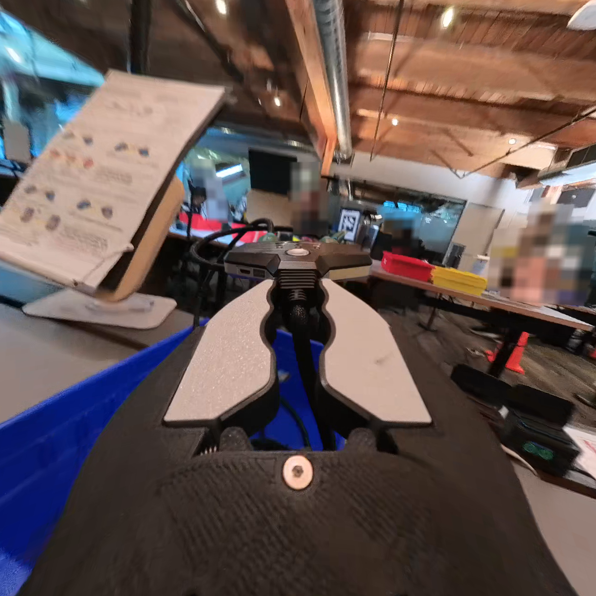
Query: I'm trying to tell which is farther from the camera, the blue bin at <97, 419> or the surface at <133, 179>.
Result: the surface at <133, 179>
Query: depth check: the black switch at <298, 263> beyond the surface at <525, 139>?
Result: no
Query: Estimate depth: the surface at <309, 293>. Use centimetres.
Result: 12.9 cm
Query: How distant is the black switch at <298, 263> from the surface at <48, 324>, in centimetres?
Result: 52.4 cm
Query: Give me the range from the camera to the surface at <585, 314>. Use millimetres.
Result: 3641 mm
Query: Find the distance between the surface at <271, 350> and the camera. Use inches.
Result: 3.4 in
